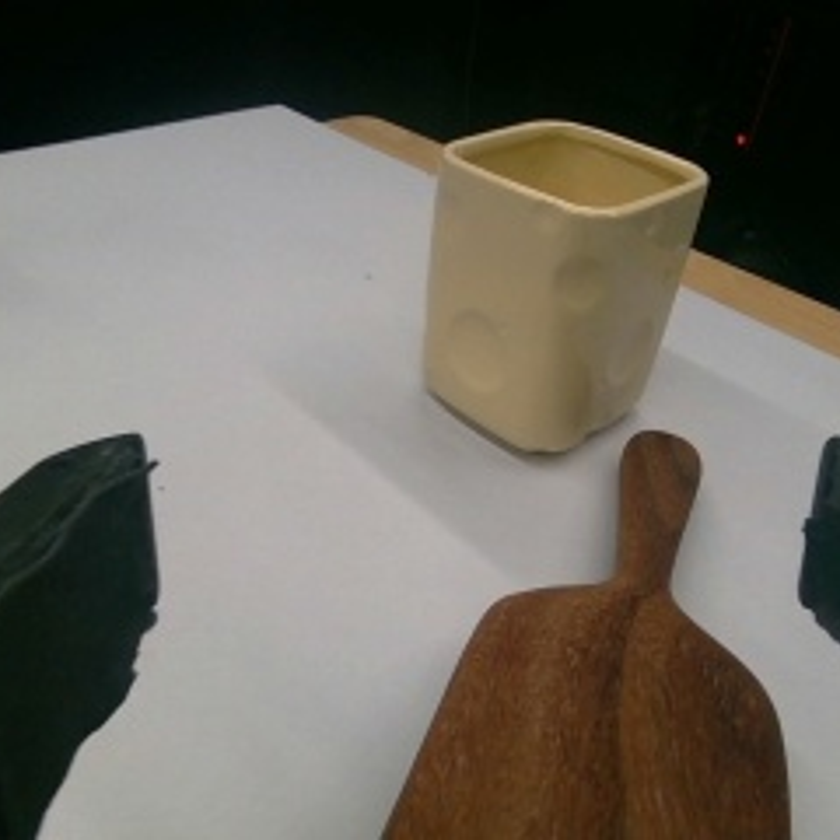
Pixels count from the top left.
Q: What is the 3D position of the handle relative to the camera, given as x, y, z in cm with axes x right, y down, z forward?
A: [9.3, 1.6, 28.2]
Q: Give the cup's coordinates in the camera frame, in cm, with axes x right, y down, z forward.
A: [4.8, -4.5, 26.2]
